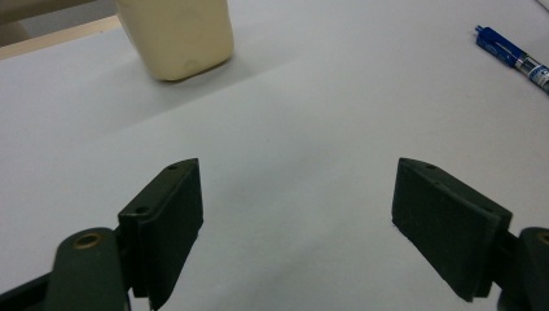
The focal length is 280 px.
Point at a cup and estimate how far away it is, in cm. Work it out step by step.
Pixel: (175, 35)
Edges: (131, 40), (233, 40)
Size in pixels = 233 - 131 = 102 px
Actual size ≈ 8.5 cm
Distance = focal length × actual size / size in pixels = 280 × 8.5 / 102 = 23.3 cm
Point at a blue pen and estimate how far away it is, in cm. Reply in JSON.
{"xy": [515, 58], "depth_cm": 23.1}
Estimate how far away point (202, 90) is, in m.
0.245
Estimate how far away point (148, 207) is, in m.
0.069
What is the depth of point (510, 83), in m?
0.224
